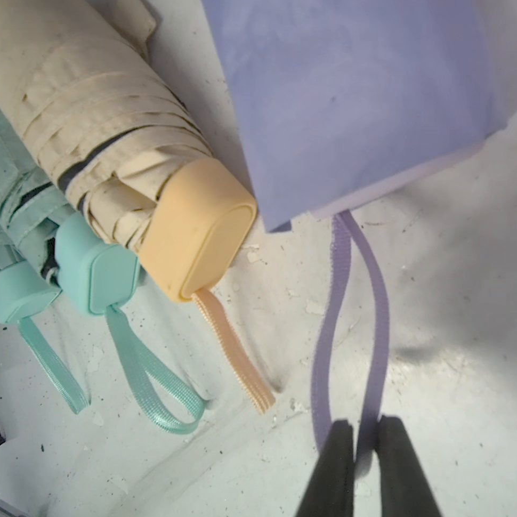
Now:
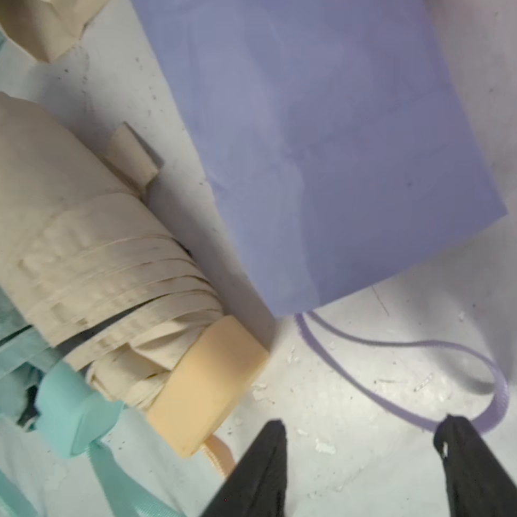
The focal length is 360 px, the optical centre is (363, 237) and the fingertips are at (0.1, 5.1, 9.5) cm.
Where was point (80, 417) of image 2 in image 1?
[89, 265]
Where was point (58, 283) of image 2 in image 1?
[54, 113]
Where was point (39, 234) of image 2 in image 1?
[38, 68]
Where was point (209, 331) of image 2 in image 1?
[191, 164]
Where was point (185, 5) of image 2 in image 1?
out of view
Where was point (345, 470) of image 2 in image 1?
[335, 331]
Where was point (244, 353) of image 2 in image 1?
[224, 186]
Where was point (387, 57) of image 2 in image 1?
out of view
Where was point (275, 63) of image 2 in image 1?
out of view
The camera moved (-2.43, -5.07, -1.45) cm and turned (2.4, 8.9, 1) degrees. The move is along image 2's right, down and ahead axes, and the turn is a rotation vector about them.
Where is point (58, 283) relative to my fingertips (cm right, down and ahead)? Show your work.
Same point in image 1: (54, 113)
Lens distortion: small
Corrected for the turn = (54, 113) rotated by (-2.4, -8.9, -1) degrees = (-56, 117)
Shift in y = 117 - 283 = -166 px
Pixels from centre = 117 - 237 = -120 px
Depth = (focal length · move down - pixels from centre · move ahead) / shift = (360 · (-5.07) - (-120) · (-1.45)) / (-166) = (-1825.2 - 174) / (-166) = -1999.2 / (-166) = 12.0 cm
Right of the camera = (x - centre x) · depth / focal length = (58 - 363) · 12.0 / 360 = -10.2 cm
Down from the camera = (y - centre y) · depth / focal length = (283 - 237) · 12.0 / 360 = 1.5 cm
Offset = (right, down, depth) - fingertips = (-10.2, 1.5, 12.0) - (0.1, 5.1, 9.5) = (-10.3, -3.6, 2.5) cm
Between the fingers? no
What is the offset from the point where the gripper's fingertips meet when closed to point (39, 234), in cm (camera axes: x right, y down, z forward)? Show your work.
Same point in image 1: (38, 68)
Lens distortion: small
Corrected for the turn = (38, 68) rotated by (-2.4, -8.9, -1) degrees = (-76, 65)
Shift in y = 65 - 234 = -169 px
Pixels from centre = 65 - 237 = -172 px
Depth = (focal length · move down - pixels from centre · move ahead) / shift = (360 · (-5.07) - (-172) · (-1.45)) / (-169) = (-1825.2 - 249.4) / (-169) = -2074.6 / (-169) = 12.3 cm
Right of the camera = (x - centre x) · depth / focal length = (39 - 363) · 12.3 / 360 = -11.1 cm
Down from the camera = (y - centre y) · depth / focal length = (234 - 237) · 12.3 / 360 = -0.1 cm
Offset = (right, down, depth) - fingertips = (-11.1, -0.1, 12.3) - (0.1, 5.1, 9.5) = (-11.2, -5.2, 2.8) cm
Between the fingers? no
